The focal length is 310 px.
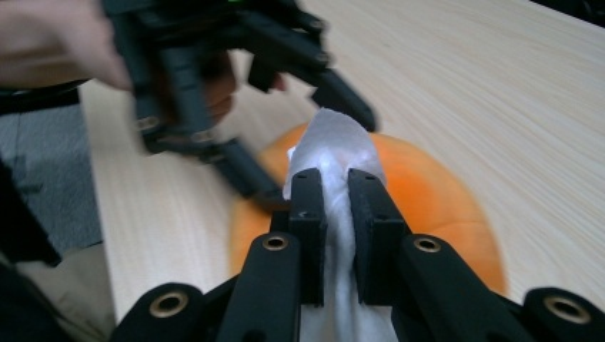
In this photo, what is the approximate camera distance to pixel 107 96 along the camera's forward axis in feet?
1.080

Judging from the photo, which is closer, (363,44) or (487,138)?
(487,138)

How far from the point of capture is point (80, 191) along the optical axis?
108.8 centimetres

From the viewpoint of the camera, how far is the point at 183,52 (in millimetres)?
140

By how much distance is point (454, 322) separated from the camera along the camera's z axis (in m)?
0.047

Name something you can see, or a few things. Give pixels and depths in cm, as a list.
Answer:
- white wipe [331,151]: 11.7 cm

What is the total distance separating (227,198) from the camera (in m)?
0.240

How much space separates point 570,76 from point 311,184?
0.384m

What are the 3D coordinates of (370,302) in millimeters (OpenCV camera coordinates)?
(17, 32, 75)

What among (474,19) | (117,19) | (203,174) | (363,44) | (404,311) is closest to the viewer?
(404,311)

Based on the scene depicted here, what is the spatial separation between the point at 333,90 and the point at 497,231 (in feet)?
0.513

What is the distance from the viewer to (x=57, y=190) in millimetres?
1095

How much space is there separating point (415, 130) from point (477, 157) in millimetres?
55

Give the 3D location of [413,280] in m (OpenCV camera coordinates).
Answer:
(0.021, 0.021, 0.060)

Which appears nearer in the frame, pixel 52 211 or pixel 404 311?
pixel 404 311

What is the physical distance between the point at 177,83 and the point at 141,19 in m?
0.032

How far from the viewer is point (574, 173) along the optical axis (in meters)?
0.245

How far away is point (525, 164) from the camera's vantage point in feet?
0.827
